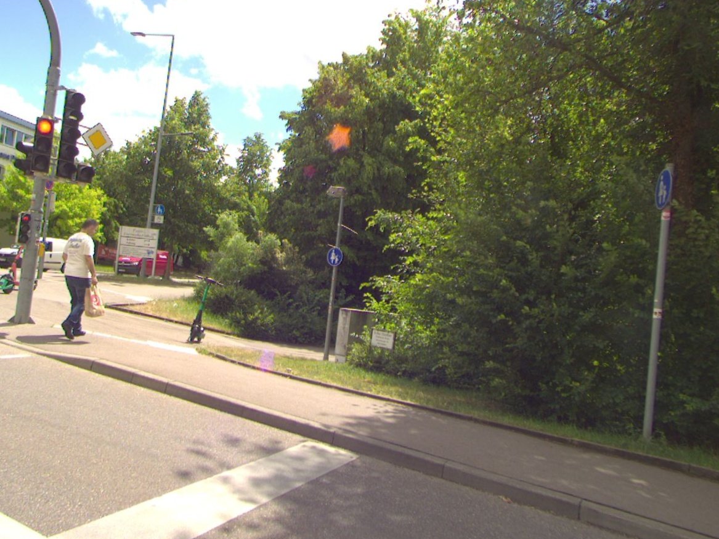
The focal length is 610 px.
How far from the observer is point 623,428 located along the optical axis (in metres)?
8.00

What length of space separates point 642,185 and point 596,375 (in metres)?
2.43

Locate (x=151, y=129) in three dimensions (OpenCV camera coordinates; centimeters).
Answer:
(-939, -606, 2635)

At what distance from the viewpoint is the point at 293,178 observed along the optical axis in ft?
80.0

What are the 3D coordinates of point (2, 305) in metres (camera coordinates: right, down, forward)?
(-6.75, 0.67, 10.76)

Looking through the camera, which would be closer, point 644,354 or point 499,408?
point 644,354

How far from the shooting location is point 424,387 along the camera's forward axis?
33.8 ft

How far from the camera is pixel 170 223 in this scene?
84.7ft

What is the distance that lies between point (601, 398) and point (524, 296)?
4.79ft

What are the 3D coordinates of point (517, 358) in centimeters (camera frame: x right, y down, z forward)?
(204, 112, 837)

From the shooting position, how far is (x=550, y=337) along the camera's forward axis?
7948mm

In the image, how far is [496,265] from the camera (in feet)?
26.3

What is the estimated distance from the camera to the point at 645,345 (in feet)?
27.0

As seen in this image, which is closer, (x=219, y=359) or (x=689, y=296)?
(x=689, y=296)

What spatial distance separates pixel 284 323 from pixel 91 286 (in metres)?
11.4

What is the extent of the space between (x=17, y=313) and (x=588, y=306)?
9.03m

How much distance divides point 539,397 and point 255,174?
28.7 meters

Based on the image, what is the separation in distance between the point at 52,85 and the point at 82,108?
21.9 inches

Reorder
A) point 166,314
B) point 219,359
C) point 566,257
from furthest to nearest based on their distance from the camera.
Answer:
point 166,314
point 219,359
point 566,257

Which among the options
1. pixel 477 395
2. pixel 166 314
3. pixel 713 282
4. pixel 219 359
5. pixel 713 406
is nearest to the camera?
pixel 713 406

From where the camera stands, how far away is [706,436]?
7855mm

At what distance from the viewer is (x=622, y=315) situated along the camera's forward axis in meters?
8.03

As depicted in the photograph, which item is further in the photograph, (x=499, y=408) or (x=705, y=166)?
(x=705, y=166)
